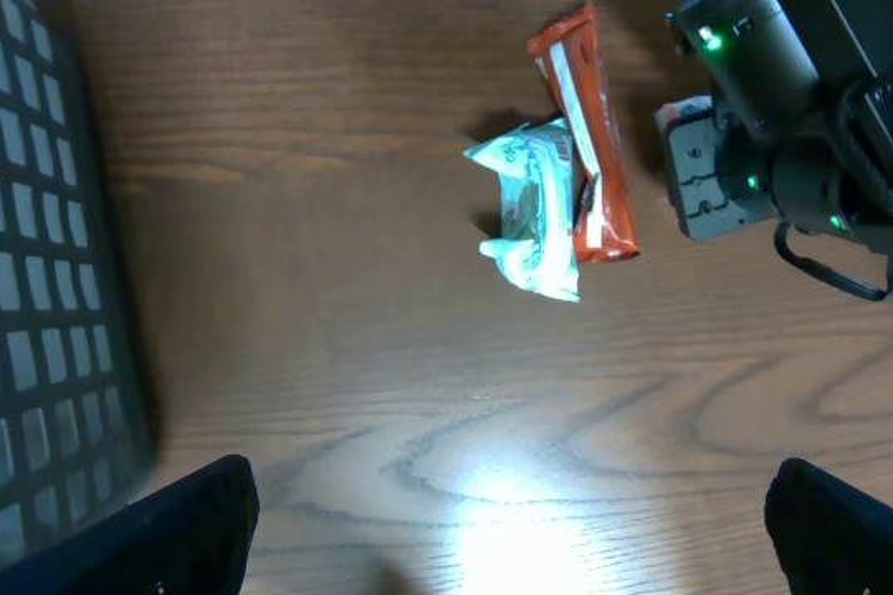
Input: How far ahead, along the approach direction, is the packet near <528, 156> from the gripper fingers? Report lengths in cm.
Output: About 27.1 cm
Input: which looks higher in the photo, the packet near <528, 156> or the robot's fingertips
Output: The packet near <528, 156>
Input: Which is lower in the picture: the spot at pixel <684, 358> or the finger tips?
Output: The finger tips
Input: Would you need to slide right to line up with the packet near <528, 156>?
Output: Yes
